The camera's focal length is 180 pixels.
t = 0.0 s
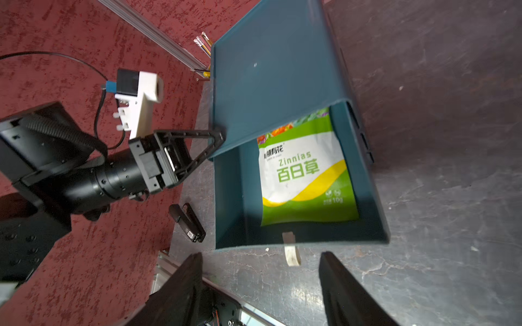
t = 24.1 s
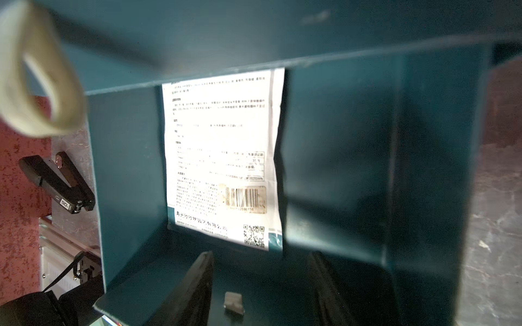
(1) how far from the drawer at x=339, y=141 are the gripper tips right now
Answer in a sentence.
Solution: The gap from the gripper tips to the drawer at x=339, y=141 is around 8.0 cm.
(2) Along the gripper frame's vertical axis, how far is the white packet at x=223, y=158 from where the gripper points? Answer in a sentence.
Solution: The TCP, moving up or down in the tool frame to center on the white packet at x=223, y=158, needs to go 2.7 cm up.
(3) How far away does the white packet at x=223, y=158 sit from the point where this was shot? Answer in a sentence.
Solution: In this image, the depth of the white packet at x=223, y=158 is roughly 13.9 cm.
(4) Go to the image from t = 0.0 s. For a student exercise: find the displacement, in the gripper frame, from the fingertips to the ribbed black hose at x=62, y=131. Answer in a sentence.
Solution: The three-part move needed to put the fingertips on the ribbed black hose at x=62, y=131 is 21.0 cm left, 2.7 cm up and 12.2 cm forward.
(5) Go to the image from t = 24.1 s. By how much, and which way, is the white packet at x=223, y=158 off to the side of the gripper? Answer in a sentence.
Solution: The left/right displacement of the white packet at x=223, y=158 relative to the tool tip is 2.7 cm left.
